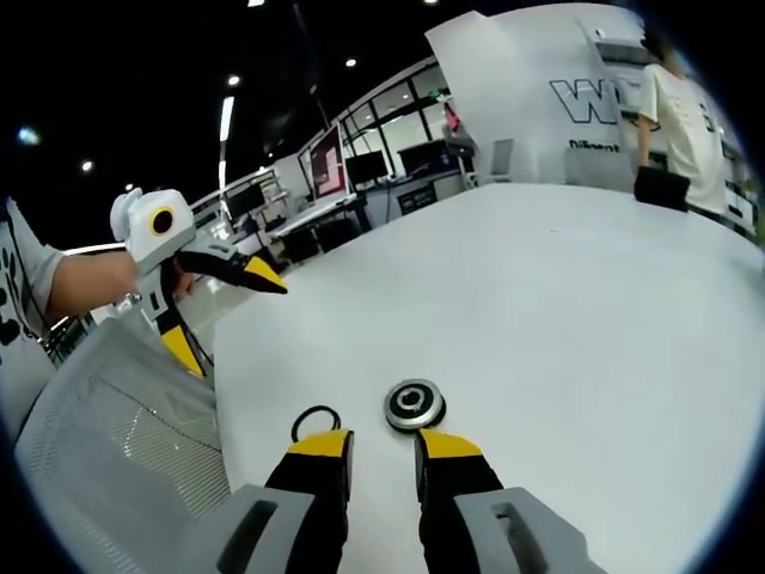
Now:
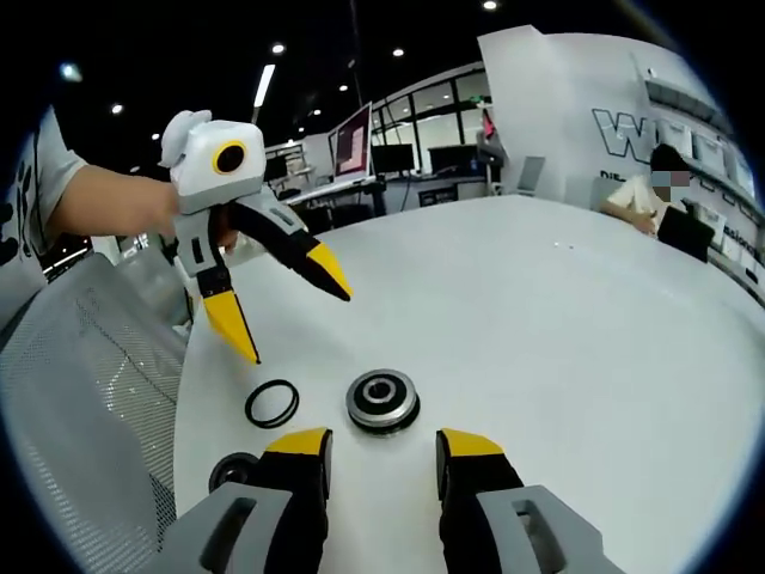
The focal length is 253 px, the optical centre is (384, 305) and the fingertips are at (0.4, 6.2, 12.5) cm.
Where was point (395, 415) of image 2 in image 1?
[426, 417]
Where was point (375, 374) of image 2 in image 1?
[405, 385]
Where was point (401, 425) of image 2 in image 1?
[432, 425]
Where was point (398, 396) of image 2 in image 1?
[427, 401]
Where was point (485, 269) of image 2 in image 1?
[478, 268]
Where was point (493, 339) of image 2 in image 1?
[496, 333]
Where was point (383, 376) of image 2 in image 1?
[412, 385]
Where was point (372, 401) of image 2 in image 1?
[406, 408]
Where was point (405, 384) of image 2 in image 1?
[432, 390]
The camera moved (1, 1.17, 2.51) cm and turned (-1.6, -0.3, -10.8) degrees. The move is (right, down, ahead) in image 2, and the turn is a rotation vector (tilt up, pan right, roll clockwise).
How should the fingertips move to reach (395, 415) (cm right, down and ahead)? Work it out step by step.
In image 1: (426, 417)
Lens distortion: too large to triangulate
Depth by eye ≈ 13.0 cm
Right of the camera ≈ 0.6 cm
Down from the camera ≈ 6.0 cm
Offset = (right, down, depth) − fingertips = (0.6, 6.0, 13.0) − (0.4, 6.2, 12.5) = (0.2, -0.2, 0.5) cm
Is that point where the fingertips would close? yes
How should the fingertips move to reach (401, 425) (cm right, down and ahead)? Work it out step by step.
In image 1: (432, 425)
Lens distortion: too large to triangulate
Depth by eye ≈ 13.2 cm
Right of the camera ≈ 0.9 cm
Down from the camera ≈ 6.8 cm
Offset = (right, down, depth) − fingertips = (0.9, 6.8, 13.2) − (0.4, 6.2, 12.5) = (0.5, 0.6, 0.7) cm
Is that point where the fingertips would close? maybe
